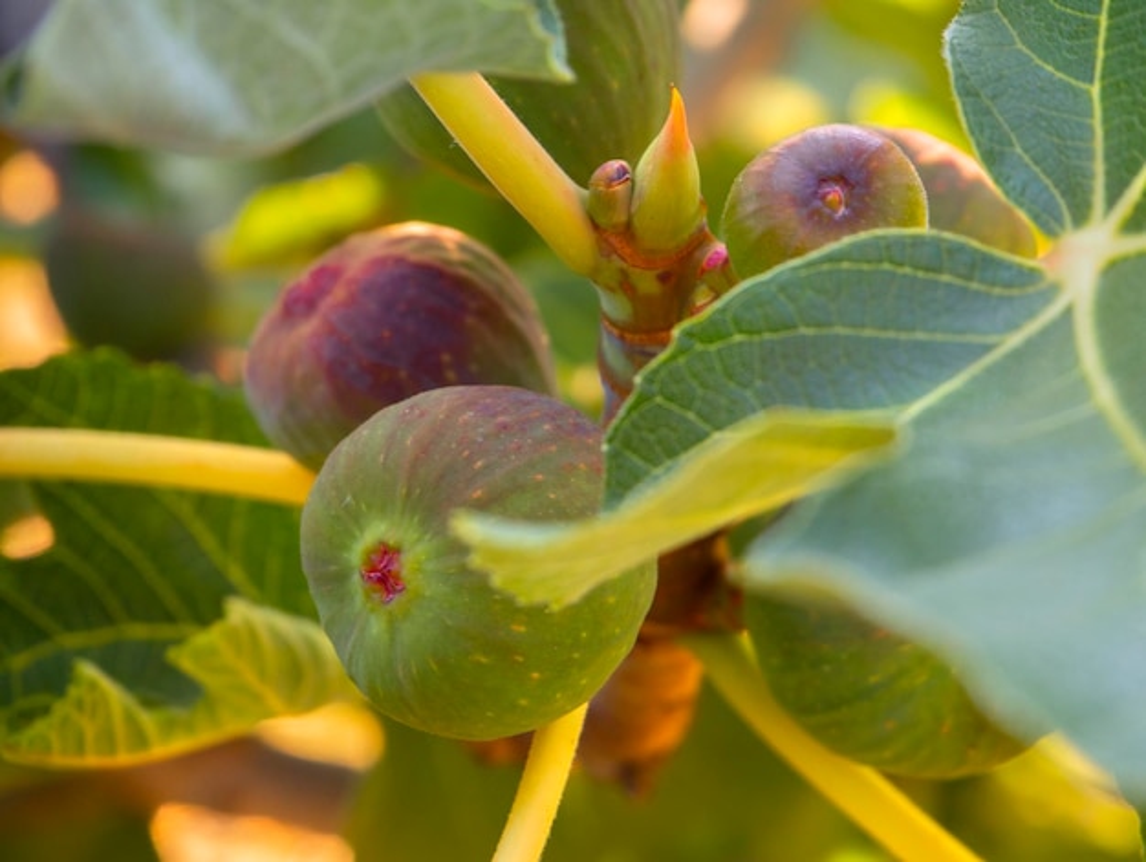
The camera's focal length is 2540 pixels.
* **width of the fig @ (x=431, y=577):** 4 cm
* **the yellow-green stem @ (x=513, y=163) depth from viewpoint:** 33 cm
